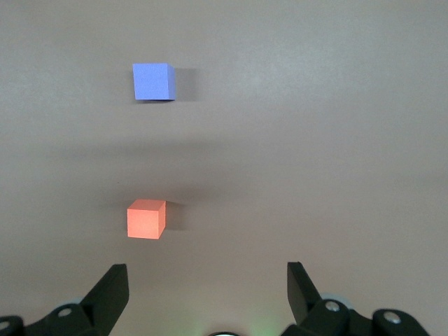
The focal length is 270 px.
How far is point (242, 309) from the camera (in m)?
0.651
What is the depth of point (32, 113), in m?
0.542
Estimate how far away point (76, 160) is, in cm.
56.6
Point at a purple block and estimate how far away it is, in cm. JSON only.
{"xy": [152, 81], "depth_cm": 46.2}
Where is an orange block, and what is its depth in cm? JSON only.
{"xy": [146, 220], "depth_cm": 53.1}
